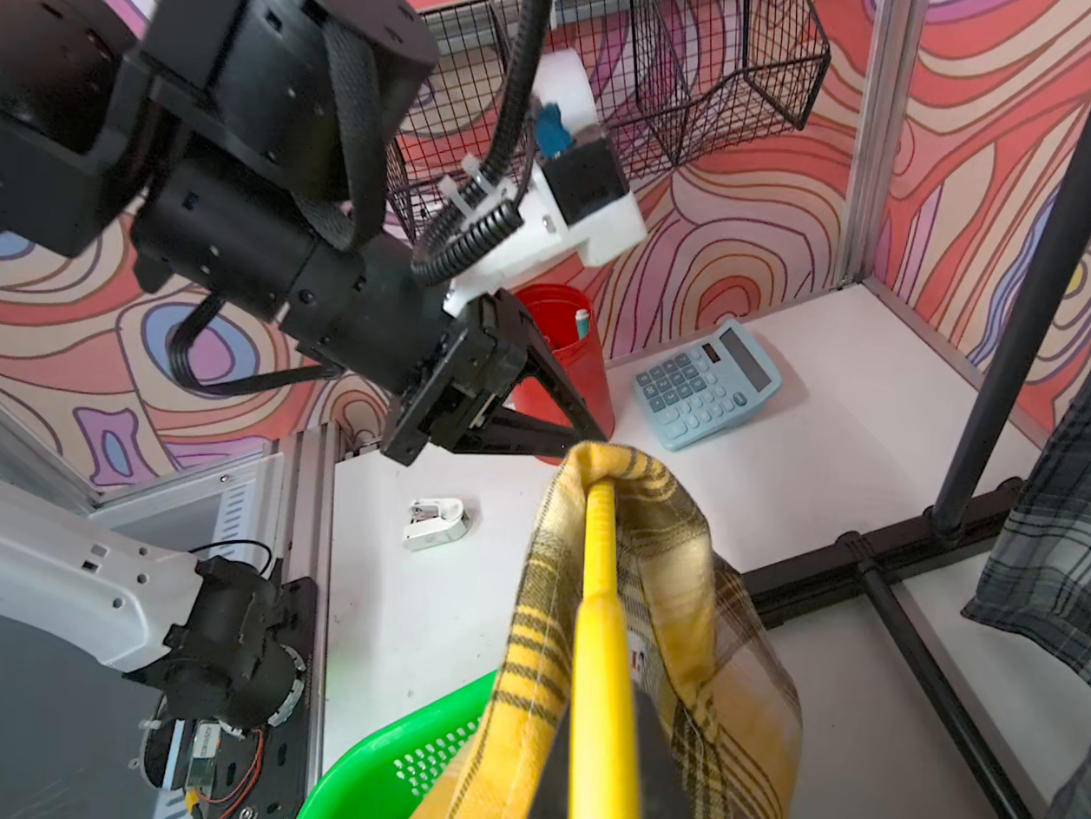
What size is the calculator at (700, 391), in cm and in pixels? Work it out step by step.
Physical size ≈ 14.9 cm
Edges: (650, 421), (765, 353)
Size in the image = √((765 - 650)² + (421 - 353)²) = 134 px
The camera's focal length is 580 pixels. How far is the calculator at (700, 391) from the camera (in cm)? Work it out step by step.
Distance from the camera = focal length · physical size / size in the image = 580 · 14.9 / 134 = 64.5 cm
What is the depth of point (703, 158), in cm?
67.5
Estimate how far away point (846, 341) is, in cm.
71.6
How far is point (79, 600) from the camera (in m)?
0.36
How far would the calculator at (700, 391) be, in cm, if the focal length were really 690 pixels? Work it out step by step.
Distance from the camera = focal length · physical size / size in the image = 690 · 14.9 / 134 = 76.7 cm
